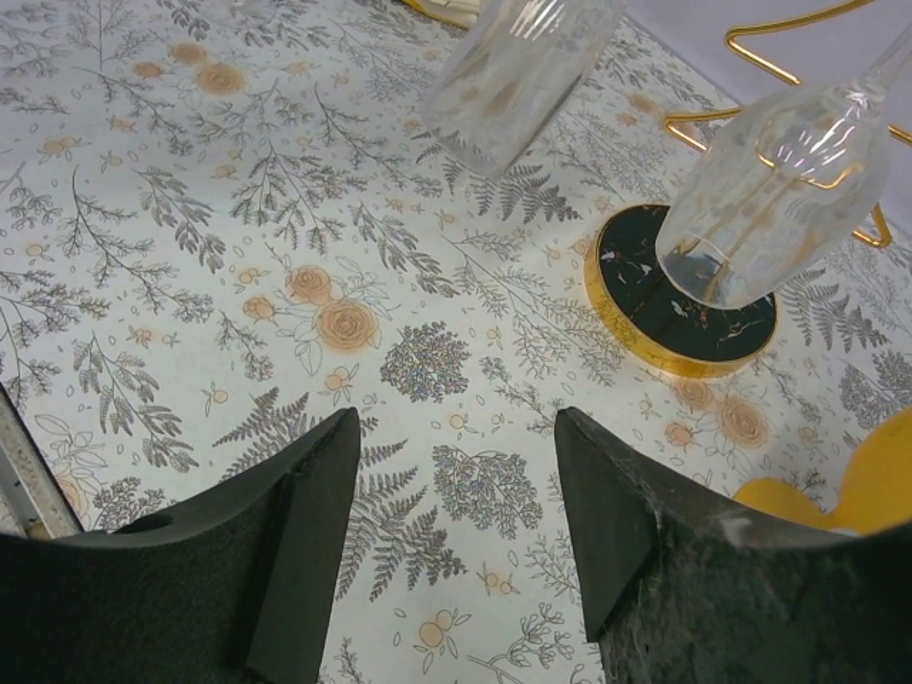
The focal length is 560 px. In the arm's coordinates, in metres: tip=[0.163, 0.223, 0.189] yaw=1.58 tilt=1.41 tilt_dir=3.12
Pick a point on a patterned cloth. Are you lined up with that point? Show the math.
Patterned cloth: at (248, 252)
Spot straight below the gripper: (398, 551)
Gap right in the image ~ -0.115 m
Gap up in the image ~ 0.192 m
Image right, in the arm's axes = (cos(yaw), sin(yaw)) = (cos(1.58), sin(1.58)) = (-0.009, 1.000)
Image up, in the arm's axes = (-sin(yaw), cos(yaw)) = (-1.000, -0.009)
Move = gap right * image right + gap up * image up = -0.115 * (-0.009, 1.000) + 0.192 * (-1.000, -0.009) = (-0.191, -0.117) m
New position = tip + move = (0.163, 0.223) + (-0.191, -0.117) = (-0.028, 0.106) m
Distance to move = sqrt((-0.191)**2 + (-0.117)**2) = 0.224 m
Lined up (within 0.02 m)? 0.224 >= 0.02, so no
